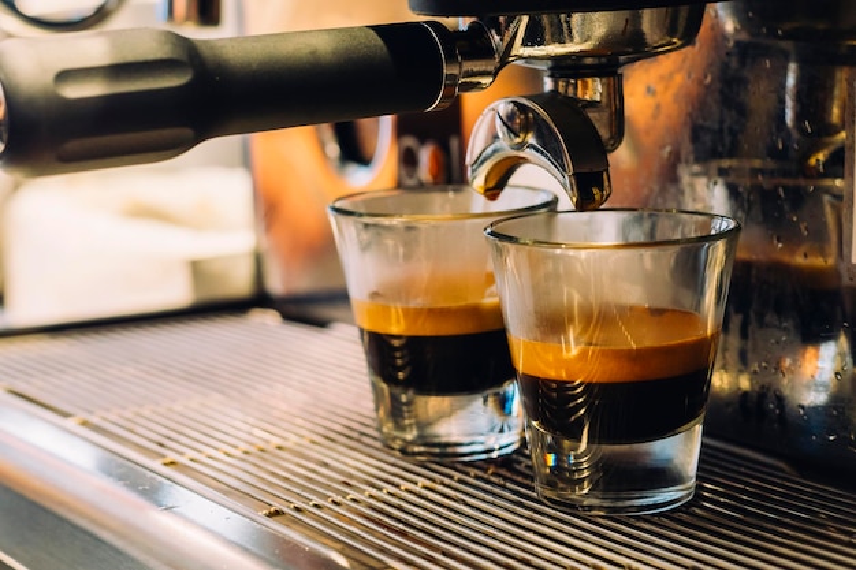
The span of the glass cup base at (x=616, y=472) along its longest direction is thirty-nine millimetres.
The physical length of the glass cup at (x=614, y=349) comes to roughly seventy-three millimetres.
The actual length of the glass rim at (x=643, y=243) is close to sixty-two millimetres.
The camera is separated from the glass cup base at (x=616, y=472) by four hundred eighty-eight millimetres.
